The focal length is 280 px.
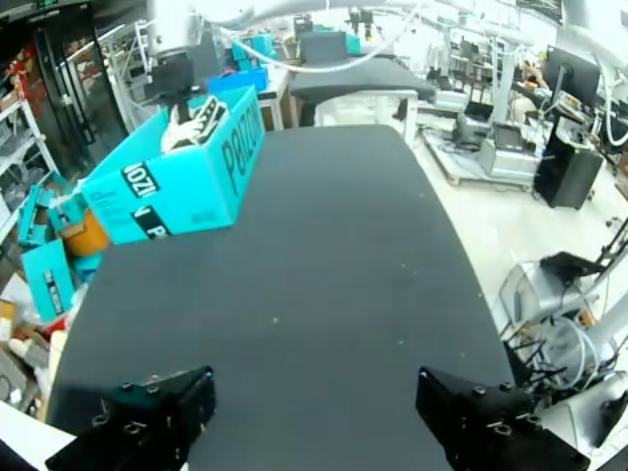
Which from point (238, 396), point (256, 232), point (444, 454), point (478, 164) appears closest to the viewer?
point (444, 454)

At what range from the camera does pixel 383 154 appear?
62.7cm

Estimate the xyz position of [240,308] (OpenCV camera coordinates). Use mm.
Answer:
(-97, 95, 354)

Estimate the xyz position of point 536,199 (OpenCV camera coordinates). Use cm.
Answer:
(170.0, -34.8, 166.5)

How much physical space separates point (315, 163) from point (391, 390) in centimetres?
48.5

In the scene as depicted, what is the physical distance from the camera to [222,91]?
4.361 ft

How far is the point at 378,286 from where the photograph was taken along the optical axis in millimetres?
362

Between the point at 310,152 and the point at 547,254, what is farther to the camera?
the point at 547,254

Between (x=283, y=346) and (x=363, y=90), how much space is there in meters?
1.240

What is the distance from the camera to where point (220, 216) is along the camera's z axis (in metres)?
0.462

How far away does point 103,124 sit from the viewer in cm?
247.5

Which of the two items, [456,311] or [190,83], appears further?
[190,83]

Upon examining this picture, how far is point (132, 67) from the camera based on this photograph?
2538 mm

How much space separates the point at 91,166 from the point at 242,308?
298.9cm

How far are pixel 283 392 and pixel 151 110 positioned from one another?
3745 millimetres

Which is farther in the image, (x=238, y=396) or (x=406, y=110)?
(x=406, y=110)

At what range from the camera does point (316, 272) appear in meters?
0.388

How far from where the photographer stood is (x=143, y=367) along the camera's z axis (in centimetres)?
29.6

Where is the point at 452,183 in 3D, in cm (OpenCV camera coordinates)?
(94.9, -38.4, 176.5)

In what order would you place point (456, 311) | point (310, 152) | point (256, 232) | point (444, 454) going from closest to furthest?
point (444, 454)
point (456, 311)
point (256, 232)
point (310, 152)

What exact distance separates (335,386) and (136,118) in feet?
12.547

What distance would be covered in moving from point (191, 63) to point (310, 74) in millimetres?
1211

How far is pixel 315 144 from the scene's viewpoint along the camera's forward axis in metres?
0.686
